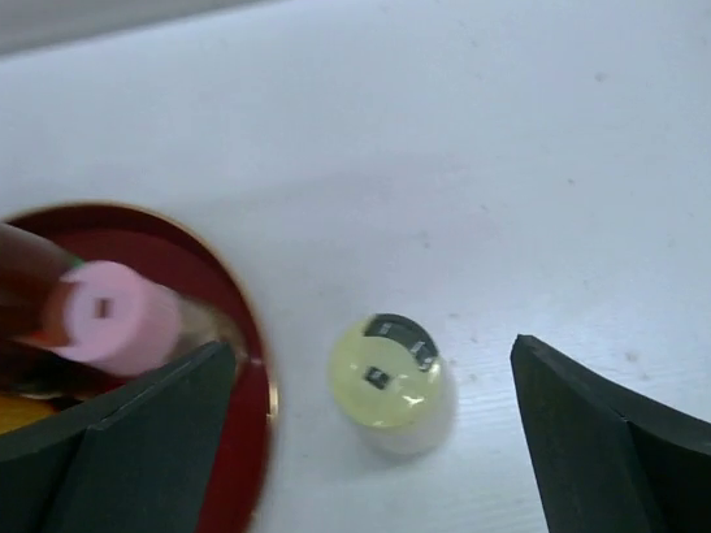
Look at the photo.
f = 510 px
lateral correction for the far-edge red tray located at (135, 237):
Left
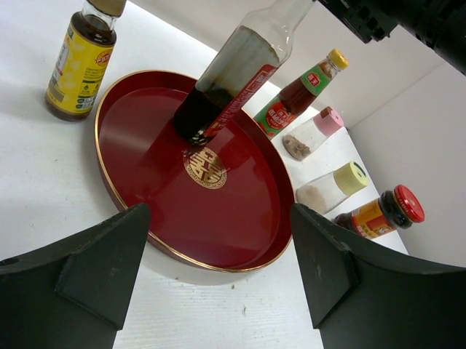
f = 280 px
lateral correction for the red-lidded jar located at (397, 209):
Right
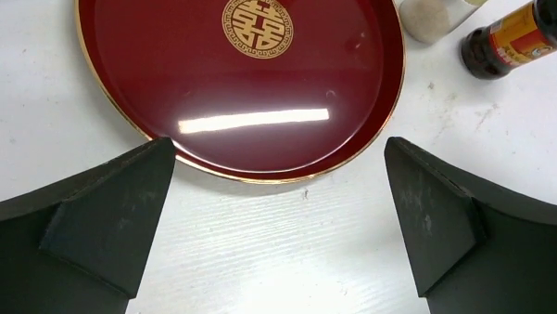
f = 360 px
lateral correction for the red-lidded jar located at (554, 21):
Right
